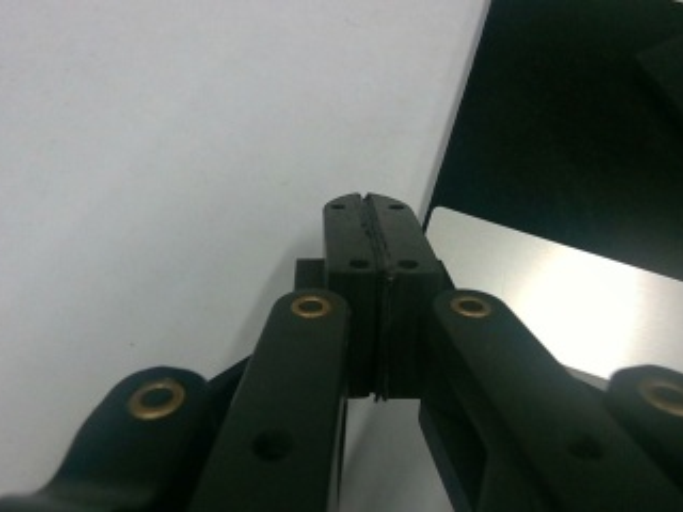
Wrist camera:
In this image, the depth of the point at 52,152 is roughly 11.9 centimeters.
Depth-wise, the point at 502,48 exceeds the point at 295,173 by 2.3 centimeters.
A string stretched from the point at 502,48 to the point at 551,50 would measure 1.5 centimeters.
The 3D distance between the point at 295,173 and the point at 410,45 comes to 5.9 centimeters.
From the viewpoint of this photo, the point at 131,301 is 10.3 centimeters away.
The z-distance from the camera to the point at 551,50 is 14.3 centimeters.
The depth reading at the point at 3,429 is 9.0 centimeters.
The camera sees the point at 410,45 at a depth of 14.3 centimeters.
